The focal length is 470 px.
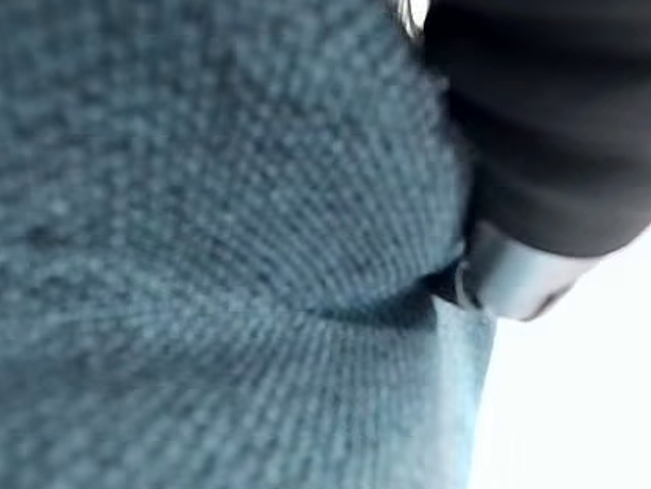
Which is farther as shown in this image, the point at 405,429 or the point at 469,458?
the point at 469,458

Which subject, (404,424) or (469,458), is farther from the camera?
(469,458)

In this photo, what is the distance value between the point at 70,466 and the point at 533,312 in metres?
0.08

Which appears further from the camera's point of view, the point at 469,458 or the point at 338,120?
the point at 469,458

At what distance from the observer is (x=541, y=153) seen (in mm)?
59

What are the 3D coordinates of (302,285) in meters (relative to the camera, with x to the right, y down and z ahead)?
(-0.004, 0.006, 0.074)

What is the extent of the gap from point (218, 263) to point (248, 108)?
0.02m

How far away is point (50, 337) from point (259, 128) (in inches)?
1.36

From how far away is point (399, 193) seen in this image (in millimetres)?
70

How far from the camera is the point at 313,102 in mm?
60

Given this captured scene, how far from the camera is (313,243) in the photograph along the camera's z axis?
7.1cm

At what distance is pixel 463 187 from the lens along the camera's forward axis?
7.3 cm

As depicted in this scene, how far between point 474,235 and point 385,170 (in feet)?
0.07

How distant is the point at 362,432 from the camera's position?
70 millimetres

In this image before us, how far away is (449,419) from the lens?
0.09 meters

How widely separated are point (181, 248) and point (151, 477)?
27mm

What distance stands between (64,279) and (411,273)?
0.172 feet

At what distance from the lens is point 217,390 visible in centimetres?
6.2

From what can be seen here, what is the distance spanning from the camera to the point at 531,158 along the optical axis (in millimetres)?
60

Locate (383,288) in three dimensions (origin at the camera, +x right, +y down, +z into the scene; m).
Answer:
(0.010, 0.008, 0.081)

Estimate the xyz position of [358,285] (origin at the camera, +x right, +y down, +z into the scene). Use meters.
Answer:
(0.006, 0.007, 0.078)
